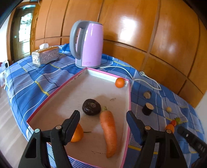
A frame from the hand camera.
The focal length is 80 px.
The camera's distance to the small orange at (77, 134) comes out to 11 cm.
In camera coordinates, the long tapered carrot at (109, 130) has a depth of 13 cm.
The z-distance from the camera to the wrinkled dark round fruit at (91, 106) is 17 cm.
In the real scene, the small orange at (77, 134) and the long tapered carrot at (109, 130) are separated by 6 cm, point to point.
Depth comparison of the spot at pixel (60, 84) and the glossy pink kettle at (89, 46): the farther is the glossy pink kettle at (89, 46).
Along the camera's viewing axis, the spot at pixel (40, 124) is 12 cm out.
